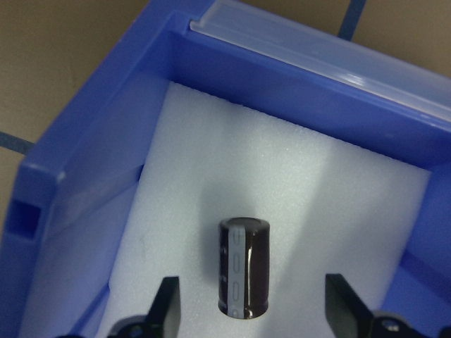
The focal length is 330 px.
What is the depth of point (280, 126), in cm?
21.2
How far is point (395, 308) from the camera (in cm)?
21.4
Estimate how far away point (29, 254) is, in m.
0.101
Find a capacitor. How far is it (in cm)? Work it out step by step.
Position in the image: (243, 235)
Edges: (220, 268), (269, 268)
Size in the image = 269 − 220 = 49 px
Actual size ≈ 2.9 cm
Distance = focal length × actual size / size in the image = 330 × 2.9 / 49 = 19.5 cm
